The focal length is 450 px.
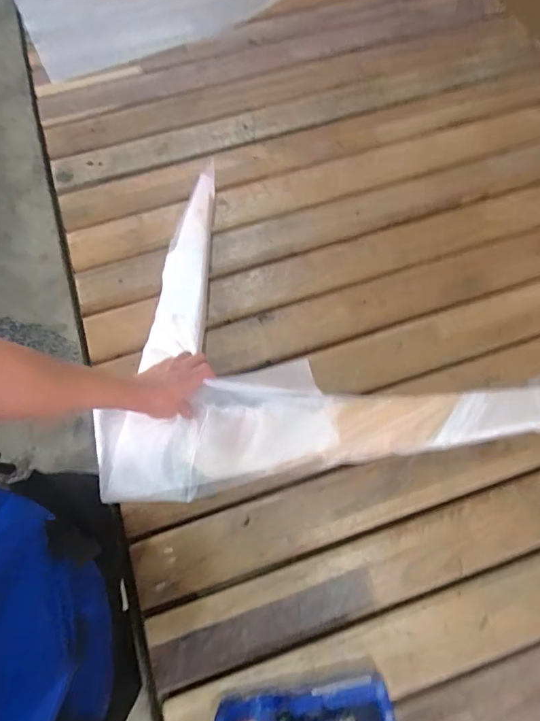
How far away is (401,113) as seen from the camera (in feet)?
3.491

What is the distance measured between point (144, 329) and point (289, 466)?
375 millimetres

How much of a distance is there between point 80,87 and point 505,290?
106.8 cm

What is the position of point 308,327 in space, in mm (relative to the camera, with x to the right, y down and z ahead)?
(69, -56, 816)

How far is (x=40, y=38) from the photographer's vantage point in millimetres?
1240

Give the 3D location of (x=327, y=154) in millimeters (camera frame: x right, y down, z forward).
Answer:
(129, -450, 1011)

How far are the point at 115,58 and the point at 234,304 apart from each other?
823 millimetres

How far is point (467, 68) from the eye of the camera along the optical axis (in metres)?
1.138

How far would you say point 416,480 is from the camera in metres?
0.671

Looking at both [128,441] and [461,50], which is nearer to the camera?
[128,441]

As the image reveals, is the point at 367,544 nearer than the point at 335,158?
Yes

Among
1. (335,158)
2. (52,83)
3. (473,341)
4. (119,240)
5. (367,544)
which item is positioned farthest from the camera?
(52,83)

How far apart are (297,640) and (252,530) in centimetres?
15.9

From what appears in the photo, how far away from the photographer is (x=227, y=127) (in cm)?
106.7

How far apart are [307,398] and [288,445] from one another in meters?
0.079

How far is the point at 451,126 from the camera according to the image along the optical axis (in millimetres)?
1054

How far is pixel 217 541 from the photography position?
674mm

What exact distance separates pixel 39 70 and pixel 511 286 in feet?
4.064

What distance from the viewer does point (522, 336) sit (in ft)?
2.643

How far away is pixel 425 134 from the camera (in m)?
1.040

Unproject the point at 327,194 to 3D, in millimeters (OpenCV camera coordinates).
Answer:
(122, -348, 968)

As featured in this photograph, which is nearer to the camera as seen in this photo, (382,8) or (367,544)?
(367,544)

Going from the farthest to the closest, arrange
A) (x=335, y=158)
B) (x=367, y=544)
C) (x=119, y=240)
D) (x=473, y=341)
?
(x=335, y=158) → (x=119, y=240) → (x=473, y=341) → (x=367, y=544)
